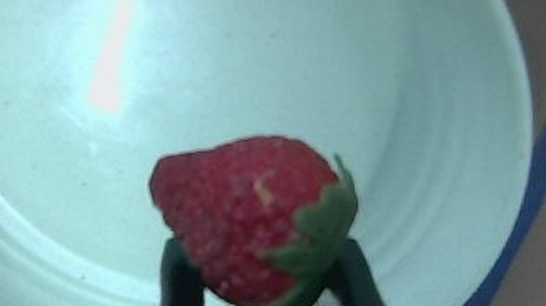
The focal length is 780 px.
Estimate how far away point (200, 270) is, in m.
0.141
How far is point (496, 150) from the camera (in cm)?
20.7
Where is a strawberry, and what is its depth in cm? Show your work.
Location: (258, 212)
Opposite edges: (211, 289), (278, 137)
Size in the image = √((278 − 211)² + (289 − 137)²) = 166 px
Real size ≈ 3.1 cm
Distance = focal length × real size / size in the image = 780 × 3.1 / 166 = 14.6 cm
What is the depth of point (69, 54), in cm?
22.5
